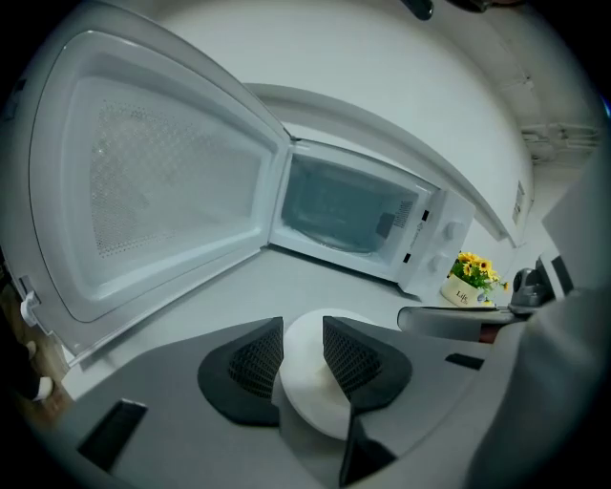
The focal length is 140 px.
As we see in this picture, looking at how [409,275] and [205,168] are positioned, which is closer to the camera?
[205,168]

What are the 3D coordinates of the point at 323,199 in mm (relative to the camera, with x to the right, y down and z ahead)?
(68, -184, 538)

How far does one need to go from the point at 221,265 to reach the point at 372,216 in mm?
525

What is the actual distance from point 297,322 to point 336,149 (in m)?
0.305

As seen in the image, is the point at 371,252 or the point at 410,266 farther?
the point at 371,252

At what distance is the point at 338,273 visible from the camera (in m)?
0.321

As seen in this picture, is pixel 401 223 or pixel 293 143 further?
pixel 401 223

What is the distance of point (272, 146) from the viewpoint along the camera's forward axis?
21.1cm

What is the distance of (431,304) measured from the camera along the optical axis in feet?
0.945

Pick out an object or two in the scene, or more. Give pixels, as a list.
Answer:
- plate [310, 386]

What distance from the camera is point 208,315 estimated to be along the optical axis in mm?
136

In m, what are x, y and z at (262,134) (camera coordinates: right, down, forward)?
(-0.062, -0.162, 0.171)

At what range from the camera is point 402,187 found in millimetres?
254

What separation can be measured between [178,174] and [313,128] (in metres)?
0.948

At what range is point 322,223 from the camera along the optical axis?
565 millimetres

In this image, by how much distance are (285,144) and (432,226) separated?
1.111 feet

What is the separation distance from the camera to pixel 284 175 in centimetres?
28.3

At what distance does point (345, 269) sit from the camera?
0.349 metres
